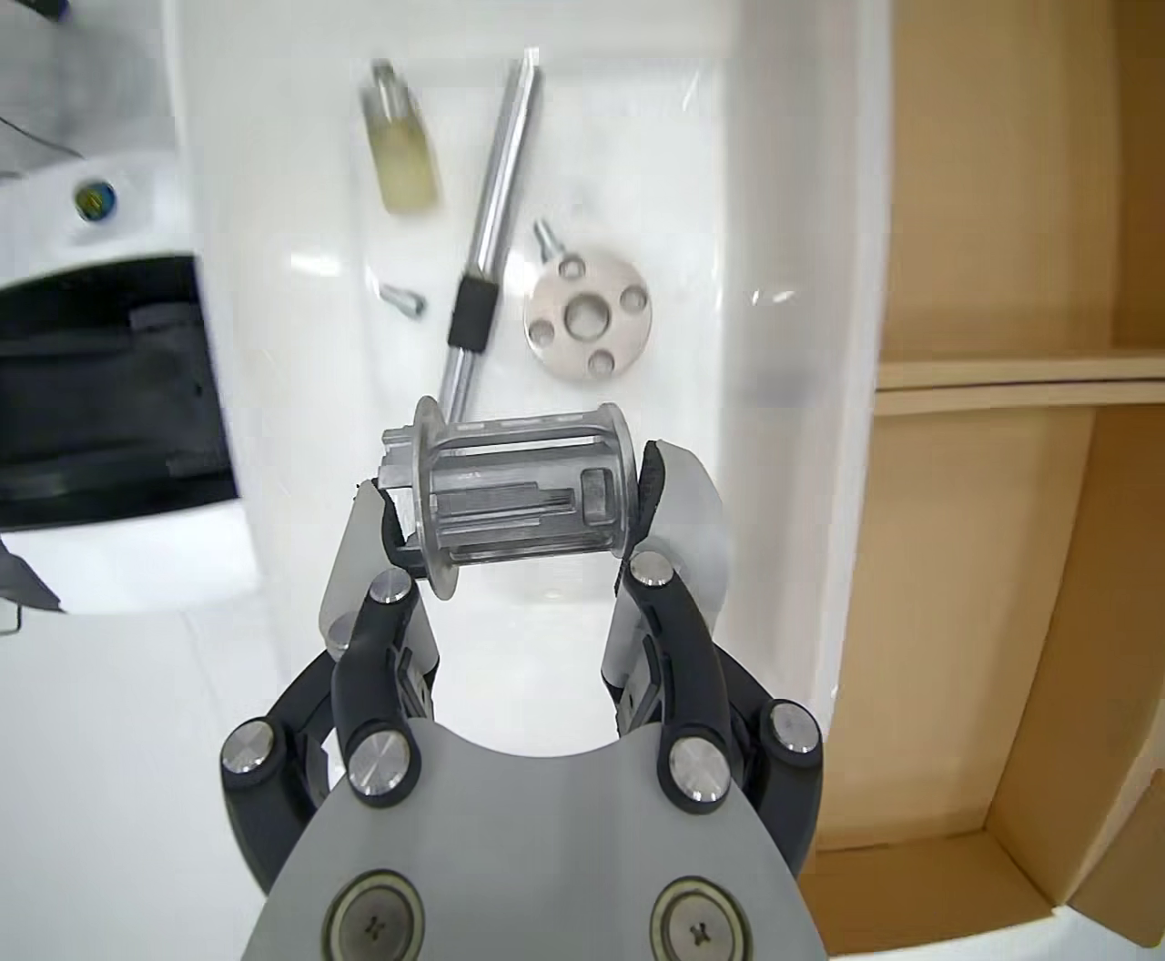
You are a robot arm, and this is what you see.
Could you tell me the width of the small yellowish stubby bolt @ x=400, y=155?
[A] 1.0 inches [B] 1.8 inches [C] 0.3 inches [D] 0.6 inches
A
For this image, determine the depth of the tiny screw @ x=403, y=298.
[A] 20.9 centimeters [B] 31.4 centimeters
A
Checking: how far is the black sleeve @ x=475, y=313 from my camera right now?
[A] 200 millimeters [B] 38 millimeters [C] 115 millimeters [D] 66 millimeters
A
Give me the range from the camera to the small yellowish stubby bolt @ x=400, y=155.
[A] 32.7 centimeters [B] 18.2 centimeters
B
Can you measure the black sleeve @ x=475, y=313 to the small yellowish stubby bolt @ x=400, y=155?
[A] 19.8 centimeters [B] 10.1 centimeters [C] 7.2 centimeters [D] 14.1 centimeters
C
